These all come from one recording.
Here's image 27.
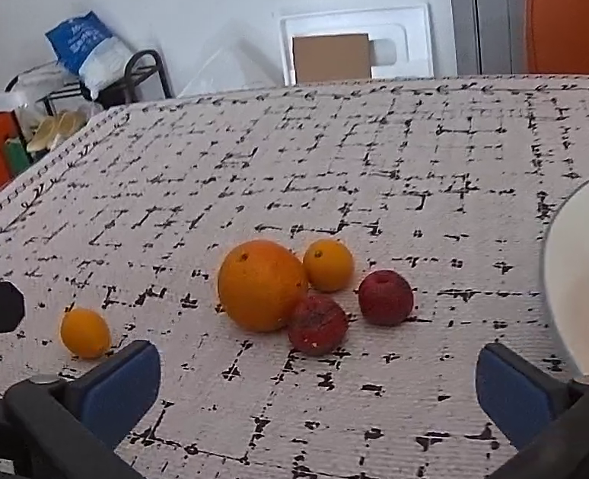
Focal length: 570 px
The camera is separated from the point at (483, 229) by 11 in.
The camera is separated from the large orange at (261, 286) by 10 in.
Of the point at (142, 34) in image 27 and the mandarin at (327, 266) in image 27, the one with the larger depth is the point at (142, 34) in image 27.
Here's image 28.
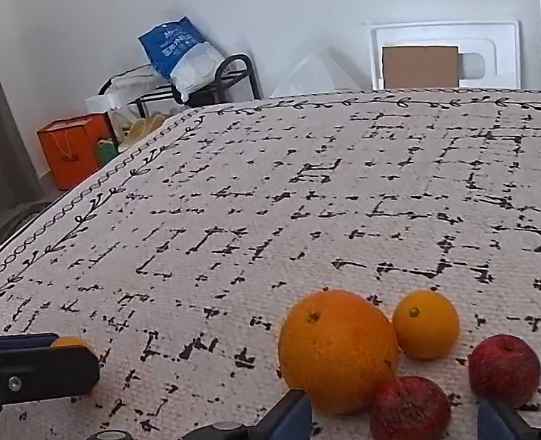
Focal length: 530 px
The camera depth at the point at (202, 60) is 72 in.
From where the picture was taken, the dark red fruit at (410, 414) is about 6 in away.
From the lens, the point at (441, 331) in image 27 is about 9 in away.
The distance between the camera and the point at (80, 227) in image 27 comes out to 15 in.
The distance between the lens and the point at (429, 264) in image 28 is 9 in.
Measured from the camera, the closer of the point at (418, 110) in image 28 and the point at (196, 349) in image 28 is the point at (196, 349) in image 28.
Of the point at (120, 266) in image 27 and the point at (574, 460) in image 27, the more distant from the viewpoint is the point at (120, 266) in image 27.
